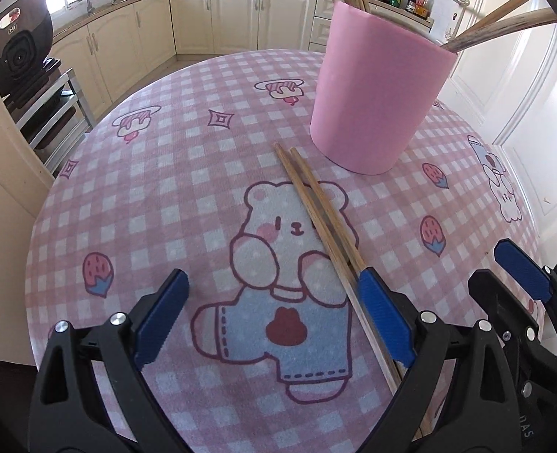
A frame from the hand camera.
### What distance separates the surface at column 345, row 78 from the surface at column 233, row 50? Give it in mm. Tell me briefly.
About 1927mm.

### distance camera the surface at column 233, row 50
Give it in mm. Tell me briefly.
Approximately 1431mm.

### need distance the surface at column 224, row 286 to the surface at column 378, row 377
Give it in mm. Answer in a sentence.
I'd say 99mm.

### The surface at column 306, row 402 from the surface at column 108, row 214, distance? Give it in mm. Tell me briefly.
Around 164mm, point to point.

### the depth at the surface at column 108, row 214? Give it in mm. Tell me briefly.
Looks like 124mm.

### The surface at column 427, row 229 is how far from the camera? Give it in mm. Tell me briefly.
Close to 141mm.

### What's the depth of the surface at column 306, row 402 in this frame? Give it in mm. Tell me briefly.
Depth: 90mm.

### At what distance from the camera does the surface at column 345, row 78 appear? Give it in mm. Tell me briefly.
Looks like 106mm.

